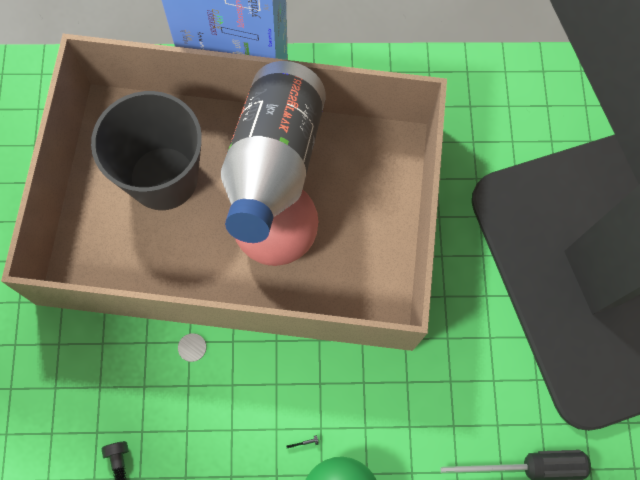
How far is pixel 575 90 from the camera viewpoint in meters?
0.69

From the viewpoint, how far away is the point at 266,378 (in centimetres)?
60.4

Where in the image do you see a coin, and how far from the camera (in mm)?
[192, 347], 608 mm

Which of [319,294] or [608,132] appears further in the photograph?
[608,132]

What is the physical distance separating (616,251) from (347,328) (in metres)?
0.20

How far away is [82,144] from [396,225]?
0.27 metres

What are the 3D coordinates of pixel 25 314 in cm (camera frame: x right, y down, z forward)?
(-23.2, 5.9, 61.5)

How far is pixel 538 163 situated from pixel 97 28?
3.936 feet

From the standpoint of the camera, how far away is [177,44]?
2.040 ft

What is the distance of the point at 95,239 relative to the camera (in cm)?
63.1

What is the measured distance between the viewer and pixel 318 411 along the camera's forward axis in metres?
0.60

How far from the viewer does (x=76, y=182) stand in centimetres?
64.6

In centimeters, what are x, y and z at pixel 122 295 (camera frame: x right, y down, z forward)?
(-13.8, 3.9, 54.5)

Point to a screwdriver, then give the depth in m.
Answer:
(541,466), 0.570 m

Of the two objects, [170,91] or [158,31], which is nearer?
[170,91]

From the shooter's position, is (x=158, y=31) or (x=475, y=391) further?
(x=158, y=31)

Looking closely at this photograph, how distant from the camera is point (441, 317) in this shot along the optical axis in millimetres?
622

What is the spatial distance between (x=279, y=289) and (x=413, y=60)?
0.24m

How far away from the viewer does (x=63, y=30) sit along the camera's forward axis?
1.59m
